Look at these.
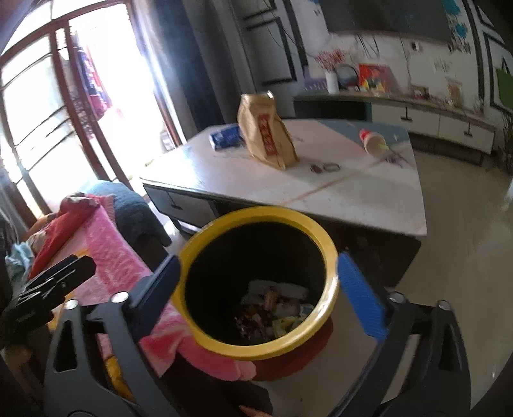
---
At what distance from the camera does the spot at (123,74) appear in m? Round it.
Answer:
Approximately 1.6 meters.
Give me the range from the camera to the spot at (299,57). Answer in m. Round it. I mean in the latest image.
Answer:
Approximately 1.6 meters.
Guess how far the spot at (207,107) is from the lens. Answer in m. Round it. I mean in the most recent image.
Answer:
Approximately 1.8 meters.
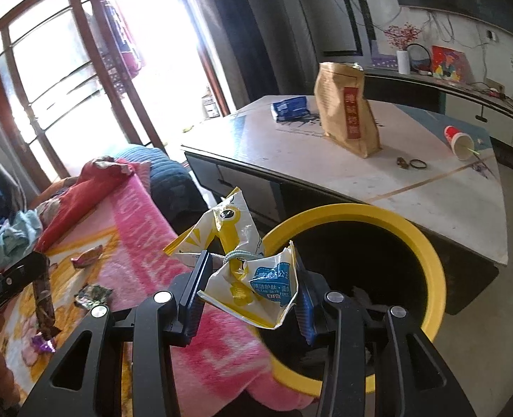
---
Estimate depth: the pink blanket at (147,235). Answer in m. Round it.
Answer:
Approximately 0.3 meters.
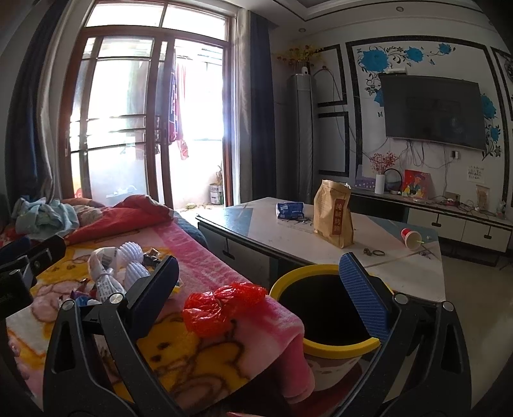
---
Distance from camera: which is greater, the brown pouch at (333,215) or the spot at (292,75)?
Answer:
The spot at (292,75).
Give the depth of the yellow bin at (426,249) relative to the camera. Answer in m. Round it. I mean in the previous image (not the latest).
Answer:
Approximately 0.2 meters.
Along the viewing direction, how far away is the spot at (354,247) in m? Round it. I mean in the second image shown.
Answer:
Approximately 0.3 meters.
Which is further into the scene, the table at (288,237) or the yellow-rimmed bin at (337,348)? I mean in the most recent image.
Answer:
The table.
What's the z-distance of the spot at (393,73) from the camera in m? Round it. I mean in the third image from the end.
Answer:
Approximately 1.2 meters.
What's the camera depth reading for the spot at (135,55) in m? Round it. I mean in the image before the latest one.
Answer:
Approximately 1.5 meters.
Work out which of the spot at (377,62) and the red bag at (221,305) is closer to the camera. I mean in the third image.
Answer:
The red bag at (221,305).
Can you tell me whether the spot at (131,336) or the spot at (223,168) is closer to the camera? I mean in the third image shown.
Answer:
The spot at (131,336).
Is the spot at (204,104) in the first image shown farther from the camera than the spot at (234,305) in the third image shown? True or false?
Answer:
True.
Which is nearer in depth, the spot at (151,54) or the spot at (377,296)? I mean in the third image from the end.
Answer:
The spot at (377,296).
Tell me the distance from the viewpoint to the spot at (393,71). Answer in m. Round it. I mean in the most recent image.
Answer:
Approximately 1.4 meters.
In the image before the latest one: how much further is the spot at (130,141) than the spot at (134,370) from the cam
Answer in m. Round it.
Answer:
Approximately 1.4 meters.
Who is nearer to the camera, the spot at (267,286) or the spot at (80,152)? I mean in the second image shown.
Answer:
The spot at (267,286).
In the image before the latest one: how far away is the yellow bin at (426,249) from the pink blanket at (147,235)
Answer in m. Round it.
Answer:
Approximately 0.4 meters.
